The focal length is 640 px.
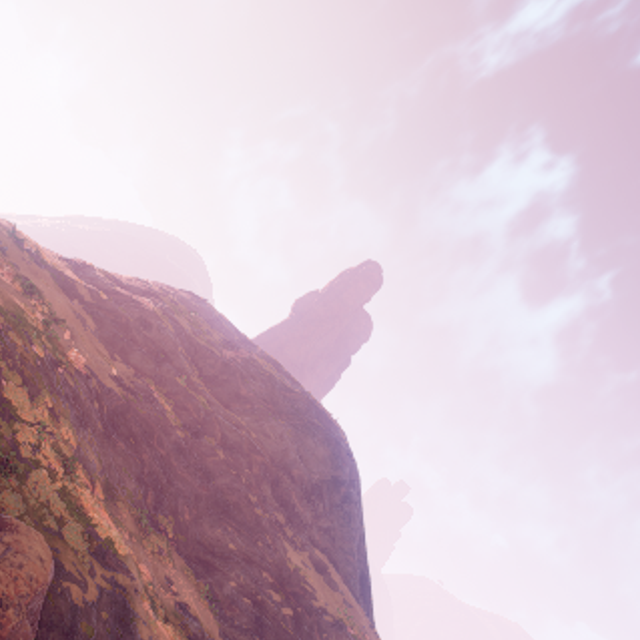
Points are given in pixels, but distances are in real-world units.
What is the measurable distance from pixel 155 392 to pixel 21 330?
13496 mm

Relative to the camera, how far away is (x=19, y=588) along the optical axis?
1352 centimetres

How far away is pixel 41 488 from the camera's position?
19343 millimetres

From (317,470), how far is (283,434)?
12.5 ft

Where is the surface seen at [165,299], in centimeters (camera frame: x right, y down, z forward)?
(-1339, -163, 5340)

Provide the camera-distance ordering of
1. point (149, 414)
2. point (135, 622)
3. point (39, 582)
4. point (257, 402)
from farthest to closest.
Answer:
point (257, 402)
point (149, 414)
point (135, 622)
point (39, 582)

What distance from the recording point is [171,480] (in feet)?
107

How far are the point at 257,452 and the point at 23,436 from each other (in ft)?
78.8

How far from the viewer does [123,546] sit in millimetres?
21724

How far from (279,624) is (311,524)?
14.1m

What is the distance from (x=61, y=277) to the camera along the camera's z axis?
126 feet

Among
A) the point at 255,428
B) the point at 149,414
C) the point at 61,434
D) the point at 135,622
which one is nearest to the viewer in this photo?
the point at 135,622

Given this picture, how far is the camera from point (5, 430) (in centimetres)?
1956

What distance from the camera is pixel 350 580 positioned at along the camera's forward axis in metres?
46.2

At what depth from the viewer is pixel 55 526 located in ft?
61.6

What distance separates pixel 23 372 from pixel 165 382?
676 inches

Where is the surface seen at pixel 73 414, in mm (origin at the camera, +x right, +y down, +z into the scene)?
(-10785, 4127, 26518)

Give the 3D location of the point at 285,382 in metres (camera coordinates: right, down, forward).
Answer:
(-3.58, 5.99, 60.74)

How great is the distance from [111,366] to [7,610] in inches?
889

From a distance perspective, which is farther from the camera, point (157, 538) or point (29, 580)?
point (157, 538)

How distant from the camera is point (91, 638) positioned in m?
17.2

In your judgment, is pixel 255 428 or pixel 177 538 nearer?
pixel 177 538

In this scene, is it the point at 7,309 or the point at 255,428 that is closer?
the point at 7,309
